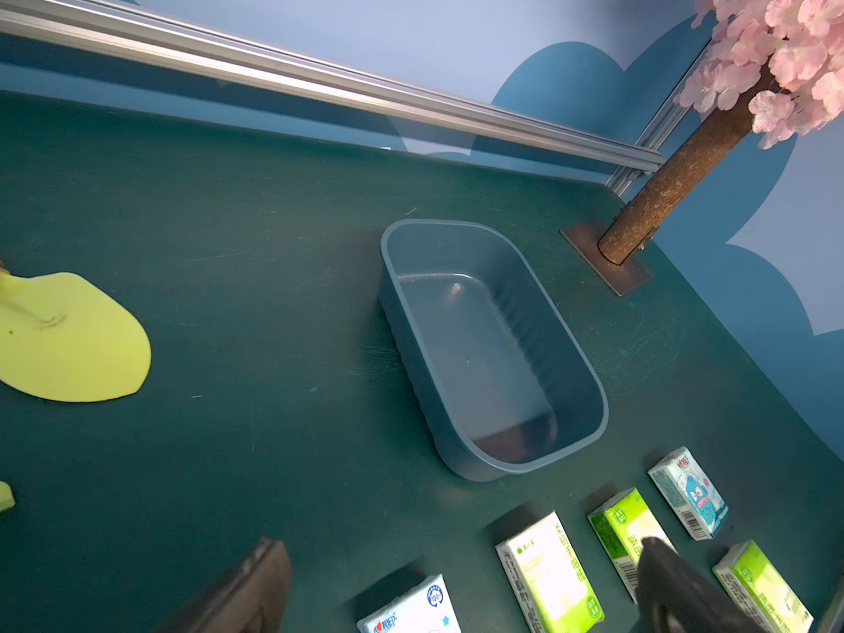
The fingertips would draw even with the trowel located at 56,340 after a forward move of 135 millimeters.
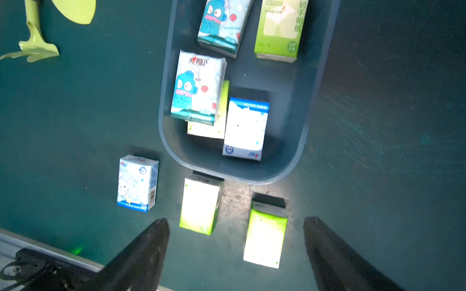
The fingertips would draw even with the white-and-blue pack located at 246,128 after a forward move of 138 millimeters.
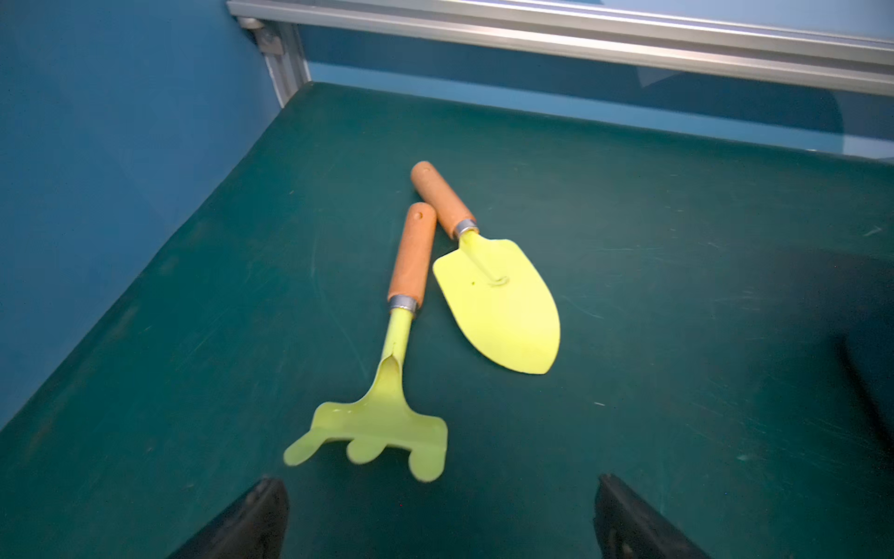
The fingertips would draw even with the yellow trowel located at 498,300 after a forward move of 117 millimeters.
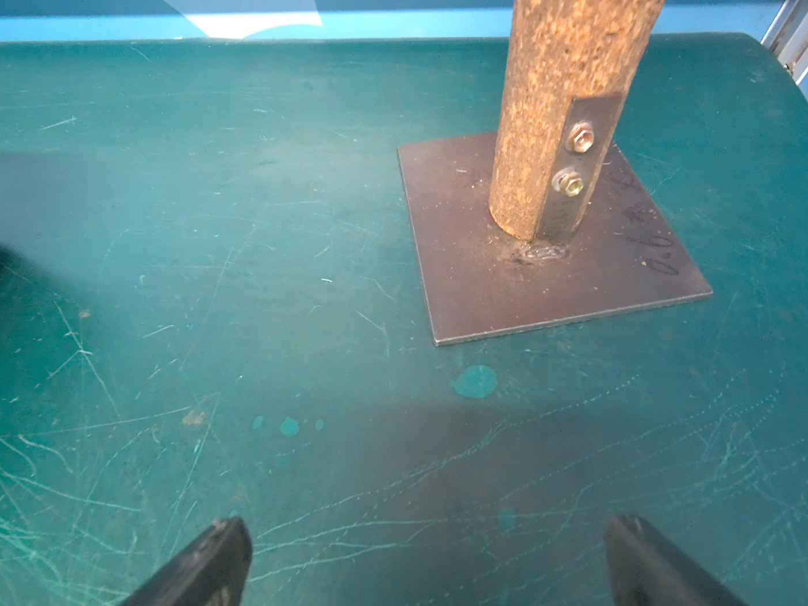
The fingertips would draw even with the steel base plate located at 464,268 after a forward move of 146 millimeters.
